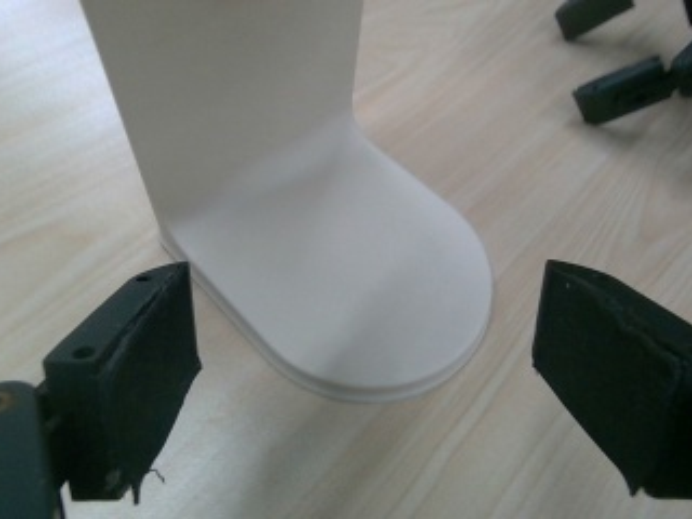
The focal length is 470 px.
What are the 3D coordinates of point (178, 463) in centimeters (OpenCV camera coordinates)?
(-5.3, 6.5, 14.5)

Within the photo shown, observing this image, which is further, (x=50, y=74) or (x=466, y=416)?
(x=50, y=74)

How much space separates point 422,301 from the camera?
7.13 inches

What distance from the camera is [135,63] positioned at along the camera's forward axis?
14.6 centimetres

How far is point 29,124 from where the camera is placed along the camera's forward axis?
23.5cm

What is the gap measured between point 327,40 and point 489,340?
5.37 inches

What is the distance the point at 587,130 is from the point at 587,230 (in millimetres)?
76

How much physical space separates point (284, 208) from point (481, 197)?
0.09m

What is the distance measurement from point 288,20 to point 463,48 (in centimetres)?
17.6

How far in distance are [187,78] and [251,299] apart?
0.269 feet

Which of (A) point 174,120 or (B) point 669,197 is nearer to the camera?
(A) point 174,120

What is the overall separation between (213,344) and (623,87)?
9.16 inches

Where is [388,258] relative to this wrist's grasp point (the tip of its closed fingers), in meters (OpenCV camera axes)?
(0.013, -0.007, 0.078)

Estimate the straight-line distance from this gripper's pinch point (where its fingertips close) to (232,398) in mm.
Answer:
75

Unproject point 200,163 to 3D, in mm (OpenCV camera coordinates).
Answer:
(-59, -39, 185)

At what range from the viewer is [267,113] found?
19.4cm

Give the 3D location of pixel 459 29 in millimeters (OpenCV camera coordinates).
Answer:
(78, -159, 327)

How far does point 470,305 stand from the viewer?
184mm

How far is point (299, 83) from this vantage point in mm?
196

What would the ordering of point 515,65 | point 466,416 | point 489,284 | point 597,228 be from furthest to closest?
point 515,65, point 597,228, point 489,284, point 466,416

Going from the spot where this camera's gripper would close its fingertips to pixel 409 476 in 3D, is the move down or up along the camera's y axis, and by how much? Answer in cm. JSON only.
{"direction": "down", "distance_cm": 6.2}

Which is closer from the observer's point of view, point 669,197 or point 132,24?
point 132,24

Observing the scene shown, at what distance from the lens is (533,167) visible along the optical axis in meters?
0.24

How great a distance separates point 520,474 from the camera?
0.15 m

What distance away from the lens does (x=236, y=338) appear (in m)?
0.17

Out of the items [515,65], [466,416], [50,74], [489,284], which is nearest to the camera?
[466,416]

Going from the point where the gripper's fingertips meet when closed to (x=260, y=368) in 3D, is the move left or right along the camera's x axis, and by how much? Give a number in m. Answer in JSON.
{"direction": "left", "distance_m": 0.034}
